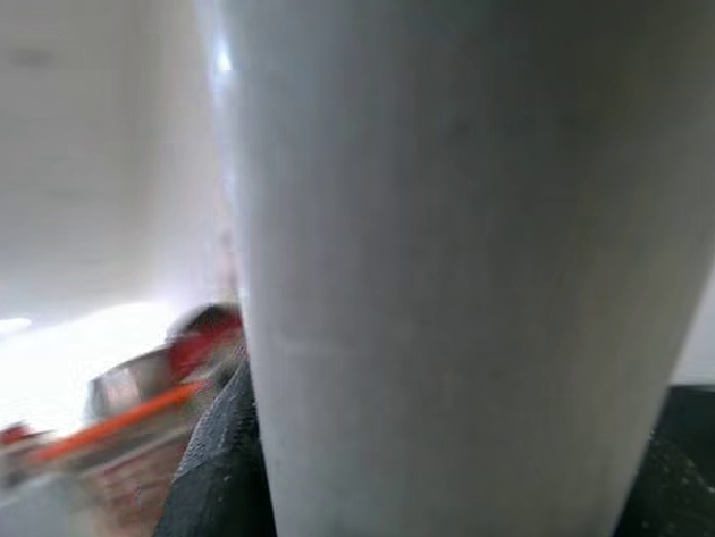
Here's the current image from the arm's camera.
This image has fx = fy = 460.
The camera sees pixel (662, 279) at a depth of 0.049 metres.
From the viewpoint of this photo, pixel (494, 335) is 0.048 metres away.
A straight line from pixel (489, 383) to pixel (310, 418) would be 0.024 metres long.
